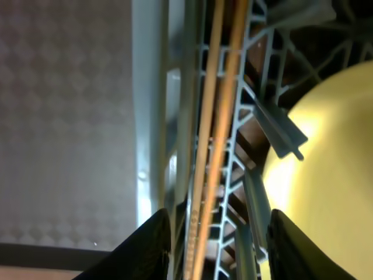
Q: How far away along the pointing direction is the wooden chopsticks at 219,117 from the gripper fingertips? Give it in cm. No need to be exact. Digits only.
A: 9
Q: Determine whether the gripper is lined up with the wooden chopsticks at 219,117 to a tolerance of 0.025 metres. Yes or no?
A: Yes.
